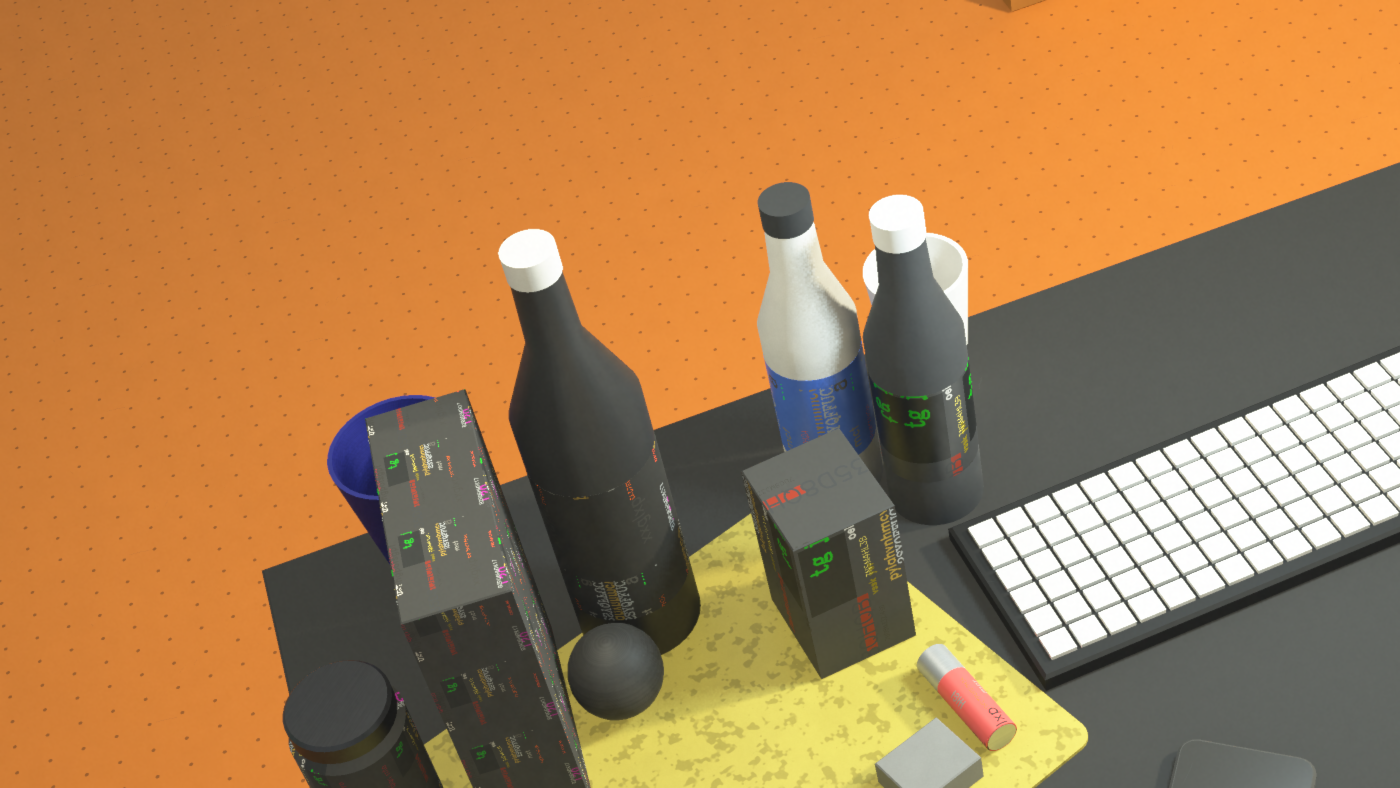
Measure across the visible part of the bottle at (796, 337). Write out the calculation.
Real size ≈ 5.8 cm
Edges: (761, 344), (858, 327)
Size in pixels = sqrt((858 - 761)^2 + (344 - 327)^2) = 98 px
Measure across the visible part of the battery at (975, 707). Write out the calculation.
Real size ≈ 7.3 cm
Edges: (925, 650), (1007, 744)
Size in pixels = sqrt((1007 - 925)^2 + (744 - 650)^2) = 125 px
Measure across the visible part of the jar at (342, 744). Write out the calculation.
Real size ≈ 6.4 cm
Edges: (298, 765), (409, 715)
Size in pixels = sqrt((409 - 298)^2 + (765 - 715)^2) = 122 px
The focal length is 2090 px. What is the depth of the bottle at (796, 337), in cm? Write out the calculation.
Distance = focal length * real size / size in pixels = 2090 * 5.8 / 98 = 123.7 cm
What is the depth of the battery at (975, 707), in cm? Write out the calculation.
Distance = focal length * real size / size in pixels = 2090 * 7.3 / 125 = 122.1 cm
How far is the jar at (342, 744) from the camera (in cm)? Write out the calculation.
Distance = focal length * real size / size in pixels = 2090 * 6.4 / 122 = 109.6 cm
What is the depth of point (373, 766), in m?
1.11
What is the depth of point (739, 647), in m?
1.26
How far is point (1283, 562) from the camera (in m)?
1.22
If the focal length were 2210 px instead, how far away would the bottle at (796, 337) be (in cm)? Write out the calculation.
Distance = focal length * real size / size in pixels = 2210 * 5.8 / 98 = 130.8 cm
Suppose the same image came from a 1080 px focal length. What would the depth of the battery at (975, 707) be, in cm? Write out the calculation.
Distance = focal length * real size / size in pixels = 1080 * 7.3 / 125 = 63.1 cm
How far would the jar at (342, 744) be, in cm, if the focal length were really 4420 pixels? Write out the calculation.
Distance = focal length * real size / size in pixels = 4420 * 6.4 / 122 = 231.9 cm
